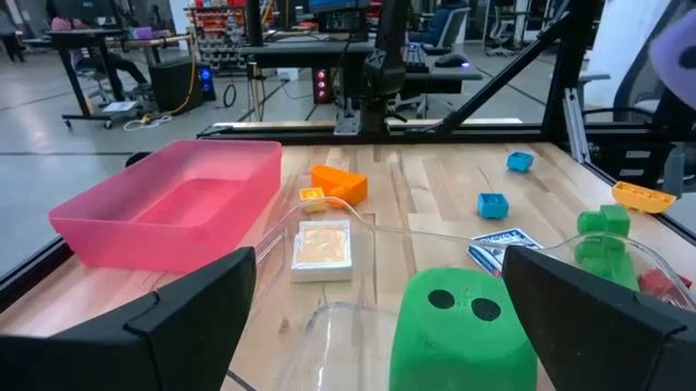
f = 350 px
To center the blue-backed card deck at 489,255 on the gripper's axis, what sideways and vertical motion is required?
right 13.4 cm, down 12.6 cm

